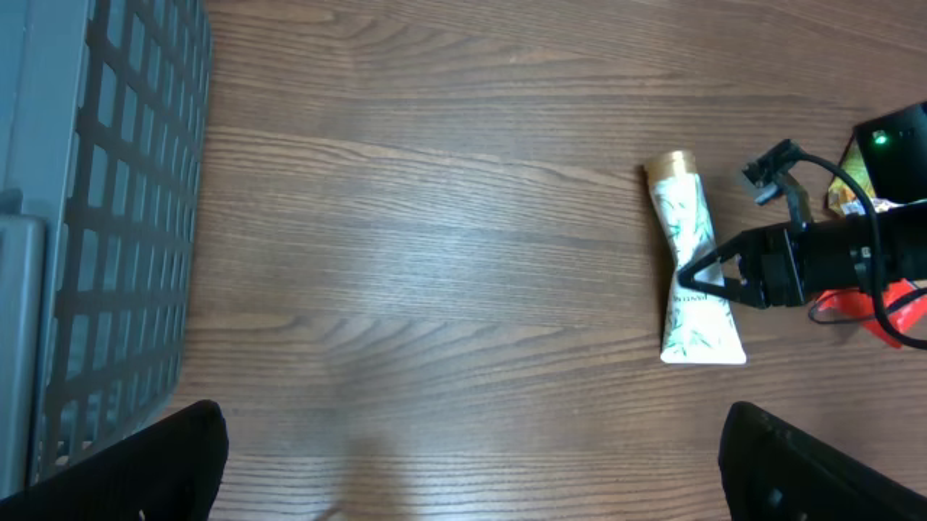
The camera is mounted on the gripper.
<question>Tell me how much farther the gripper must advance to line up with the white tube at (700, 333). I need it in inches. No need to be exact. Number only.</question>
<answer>12</answer>
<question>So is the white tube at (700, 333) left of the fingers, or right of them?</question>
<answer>right</answer>
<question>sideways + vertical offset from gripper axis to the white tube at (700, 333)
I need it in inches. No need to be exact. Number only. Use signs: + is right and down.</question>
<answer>9, 7</answer>
